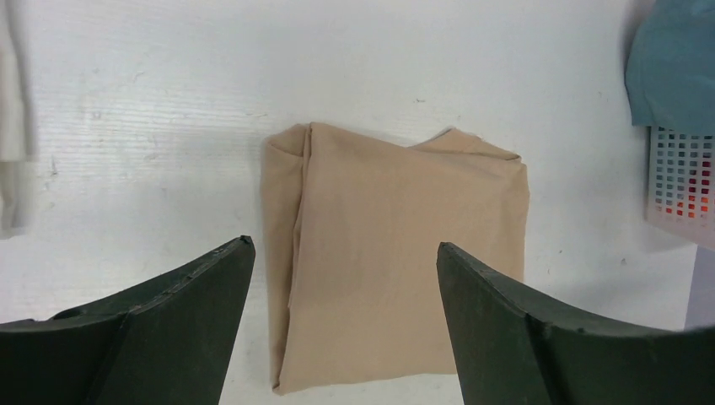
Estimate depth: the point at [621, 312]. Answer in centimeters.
51.4 cm
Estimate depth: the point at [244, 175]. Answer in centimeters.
29.2 cm
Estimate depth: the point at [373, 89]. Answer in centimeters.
32.4 cm
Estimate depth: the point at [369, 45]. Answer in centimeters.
31.8 cm
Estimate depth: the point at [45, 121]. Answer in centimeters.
23.9 cm
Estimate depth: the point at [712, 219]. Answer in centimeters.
41.5 cm
